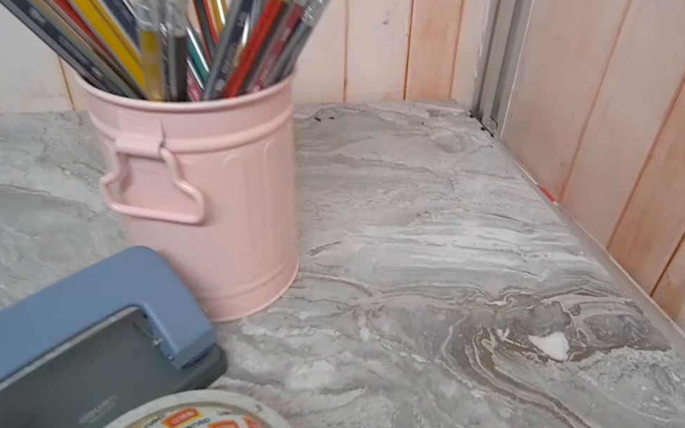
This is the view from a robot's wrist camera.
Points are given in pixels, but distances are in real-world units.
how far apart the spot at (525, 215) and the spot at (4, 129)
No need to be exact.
44 cm
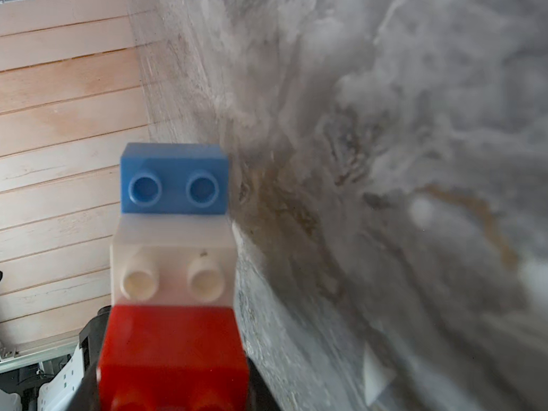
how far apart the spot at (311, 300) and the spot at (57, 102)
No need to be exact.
59 cm
